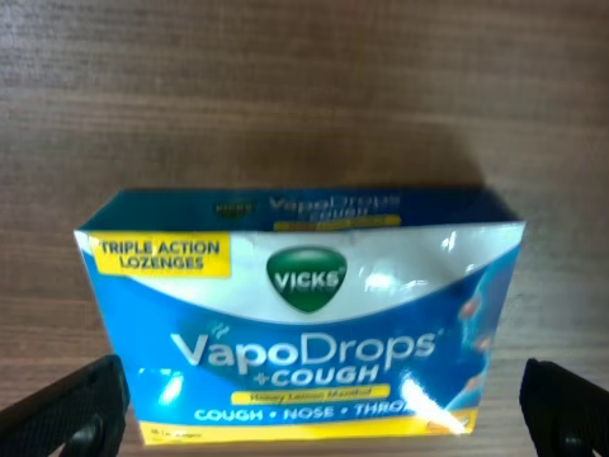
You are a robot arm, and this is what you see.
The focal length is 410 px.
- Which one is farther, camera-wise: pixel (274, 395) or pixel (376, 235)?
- My answer is pixel (274, 395).
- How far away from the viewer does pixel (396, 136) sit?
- About 11.5 centimeters from the camera.
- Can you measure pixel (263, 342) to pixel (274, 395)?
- About 2.0 centimeters, straight-line.
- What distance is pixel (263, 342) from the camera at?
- Estimated at 11.1 centimeters.
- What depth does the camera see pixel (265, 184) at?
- Its depth is about 12.2 centimeters.
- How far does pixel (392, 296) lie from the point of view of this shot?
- Estimated at 10.4 centimeters.
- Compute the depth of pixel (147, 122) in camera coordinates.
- Somewhere near 11.5 centimeters.
